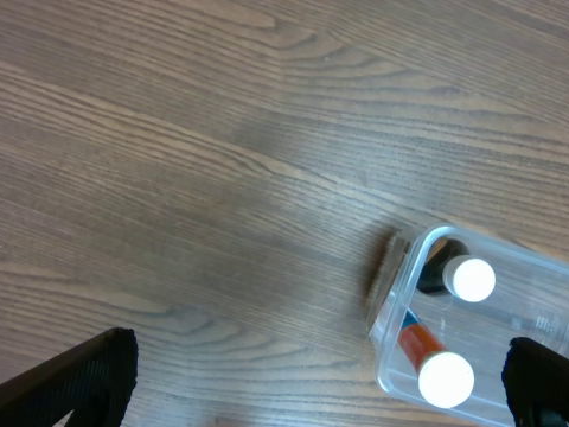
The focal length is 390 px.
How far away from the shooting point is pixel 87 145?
0.360m

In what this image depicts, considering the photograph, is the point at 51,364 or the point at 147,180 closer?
the point at 51,364

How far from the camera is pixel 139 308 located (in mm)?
366

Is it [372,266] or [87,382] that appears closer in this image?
[87,382]

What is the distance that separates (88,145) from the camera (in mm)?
360

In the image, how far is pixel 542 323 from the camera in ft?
1.202

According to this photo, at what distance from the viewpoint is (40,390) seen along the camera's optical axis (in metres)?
0.068

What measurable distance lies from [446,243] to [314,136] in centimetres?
15.2

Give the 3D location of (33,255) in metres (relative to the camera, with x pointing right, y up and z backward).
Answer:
(-0.224, -0.038, -0.364)

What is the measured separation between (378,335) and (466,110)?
228mm

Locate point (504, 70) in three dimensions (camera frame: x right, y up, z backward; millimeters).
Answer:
(215, 140, -356)

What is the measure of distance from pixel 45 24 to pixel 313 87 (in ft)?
0.791

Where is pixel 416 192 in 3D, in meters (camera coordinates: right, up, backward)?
(0.128, 0.020, -0.361)

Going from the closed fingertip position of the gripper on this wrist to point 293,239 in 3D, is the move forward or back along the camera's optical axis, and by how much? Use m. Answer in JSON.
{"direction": "forward", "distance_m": 0.268}

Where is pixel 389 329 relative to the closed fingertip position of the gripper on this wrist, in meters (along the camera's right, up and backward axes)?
(0.071, -0.052, -0.187)

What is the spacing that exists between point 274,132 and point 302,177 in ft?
0.161

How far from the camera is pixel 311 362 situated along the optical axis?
368mm

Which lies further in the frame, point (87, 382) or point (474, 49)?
point (474, 49)

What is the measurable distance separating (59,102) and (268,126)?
0.185 meters

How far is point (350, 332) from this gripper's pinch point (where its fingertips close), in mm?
289

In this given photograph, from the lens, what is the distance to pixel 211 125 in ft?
1.177

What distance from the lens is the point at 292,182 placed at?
36.1cm

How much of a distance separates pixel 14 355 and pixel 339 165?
0.342m

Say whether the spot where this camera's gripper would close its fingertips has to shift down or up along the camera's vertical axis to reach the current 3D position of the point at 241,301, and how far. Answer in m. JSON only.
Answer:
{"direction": "down", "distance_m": 0.049}

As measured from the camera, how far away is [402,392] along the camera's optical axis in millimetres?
267
